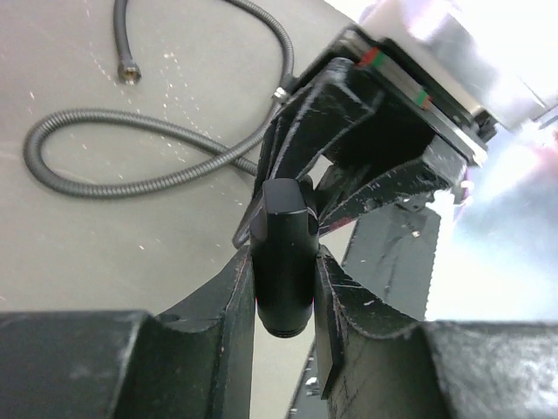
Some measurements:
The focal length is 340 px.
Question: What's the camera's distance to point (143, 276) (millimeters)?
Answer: 311 mm

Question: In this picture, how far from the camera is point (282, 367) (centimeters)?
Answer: 32.0 cm

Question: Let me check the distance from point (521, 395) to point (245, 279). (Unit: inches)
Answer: 3.3 in

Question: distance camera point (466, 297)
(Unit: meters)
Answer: 0.432 m

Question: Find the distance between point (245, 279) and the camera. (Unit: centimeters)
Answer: 10.7 cm

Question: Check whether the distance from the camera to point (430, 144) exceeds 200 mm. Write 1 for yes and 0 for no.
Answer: 0

